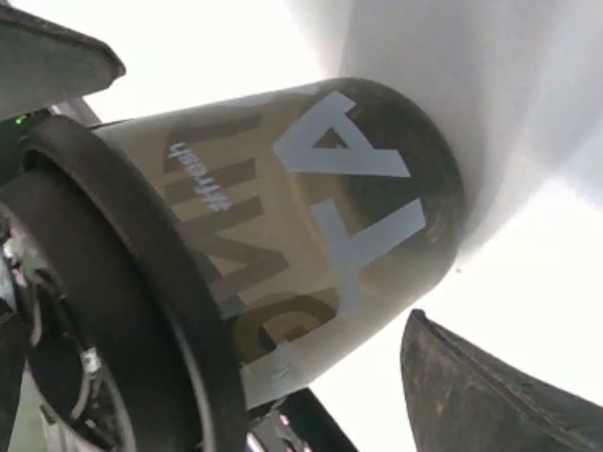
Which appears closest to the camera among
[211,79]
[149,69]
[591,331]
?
[591,331]

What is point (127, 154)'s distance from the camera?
135 mm

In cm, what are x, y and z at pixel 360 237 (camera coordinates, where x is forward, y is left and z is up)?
(15.3, -1.2, -0.3)

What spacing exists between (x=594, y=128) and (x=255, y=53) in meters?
0.122

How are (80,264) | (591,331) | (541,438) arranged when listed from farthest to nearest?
(591,331) → (80,264) → (541,438)

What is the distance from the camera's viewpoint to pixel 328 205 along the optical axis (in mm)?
149

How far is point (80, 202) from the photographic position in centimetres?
13.0

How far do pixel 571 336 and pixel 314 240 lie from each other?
77mm

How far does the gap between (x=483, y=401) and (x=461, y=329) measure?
0.104 meters

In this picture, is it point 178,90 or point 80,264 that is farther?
point 178,90

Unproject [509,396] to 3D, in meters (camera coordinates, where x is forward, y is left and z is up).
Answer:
(0.102, -0.029, -0.025)

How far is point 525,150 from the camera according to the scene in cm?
17.0

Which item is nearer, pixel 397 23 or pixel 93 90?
pixel 397 23

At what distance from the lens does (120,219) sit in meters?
0.124

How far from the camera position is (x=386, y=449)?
0.267 metres

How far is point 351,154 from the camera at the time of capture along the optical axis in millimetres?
159

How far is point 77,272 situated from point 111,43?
9.20 inches

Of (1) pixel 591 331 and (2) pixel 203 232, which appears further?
(1) pixel 591 331

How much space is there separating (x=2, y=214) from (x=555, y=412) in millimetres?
106

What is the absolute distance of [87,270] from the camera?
123 mm

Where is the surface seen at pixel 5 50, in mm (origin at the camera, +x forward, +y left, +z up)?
(203, 90, 54)

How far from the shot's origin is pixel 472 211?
190mm

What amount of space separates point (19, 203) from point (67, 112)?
272 millimetres
